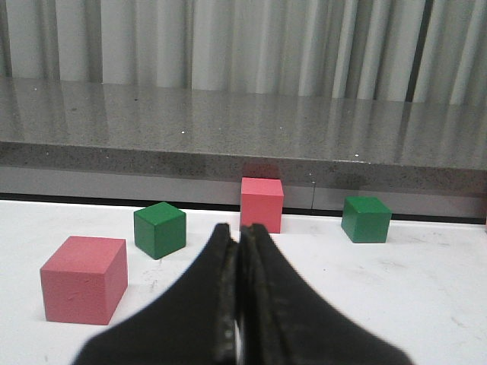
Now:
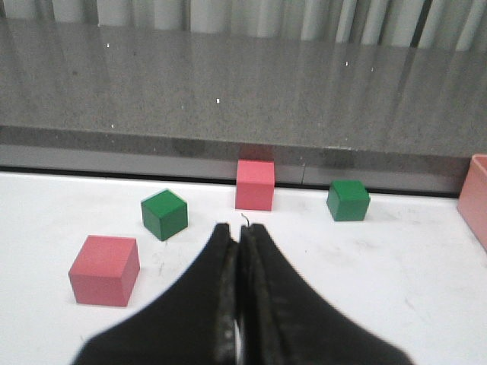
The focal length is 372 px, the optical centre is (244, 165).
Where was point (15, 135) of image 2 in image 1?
[2, 153]
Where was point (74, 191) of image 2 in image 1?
[59, 214]
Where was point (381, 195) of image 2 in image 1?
[400, 221]
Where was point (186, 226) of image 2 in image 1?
[184, 246]
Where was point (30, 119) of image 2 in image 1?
[21, 138]
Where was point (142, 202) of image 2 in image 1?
[135, 212]
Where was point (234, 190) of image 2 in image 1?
[238, 213]
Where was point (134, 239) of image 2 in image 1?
[123, 241]
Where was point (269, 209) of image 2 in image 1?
[278, 231]
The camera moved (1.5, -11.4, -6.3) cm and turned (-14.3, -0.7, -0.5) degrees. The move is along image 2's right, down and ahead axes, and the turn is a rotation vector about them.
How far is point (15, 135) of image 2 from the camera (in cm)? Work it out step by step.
Match in image 1: (2, 153)
Lens distortion: small
With the camera's turn undone = (2, 153) rotated by (14.3, 0.7, 0.5) degrees = (-1, 56)
Parallax in y = 56 - 135 = -79 px
Pixels from centre = 56 - 165 = -109 px
Depth = (focal length * move down - pixels from centre * move ahead) / parallax = (372 * (-11.4) - (-109) * (-6.3)) / (-79) = (-4240.8 - 686.7) / (-79) = -4927.5 / (-79) = 62.4 cm
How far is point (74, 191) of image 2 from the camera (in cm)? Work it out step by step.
Match in image 1: (59, 214)
Lens distortion: small
With the camera's turn undone = (59, 214) rotated by (14.3, 0.7, 0.5) degrees = (65, 119)
Parallax in y = 119 - 191 = -72 px
Pixels from centre = 119 - 165 = -46 px
Depth = (focal length * move down - pixels from centre * move ahead) / parallax = (372 * (-11.4) - (-46) * (-6.3)) / (-72) = (-4240.8 - 289.8) / (-72) = -4530.6 / (-72) = 62.9 cm
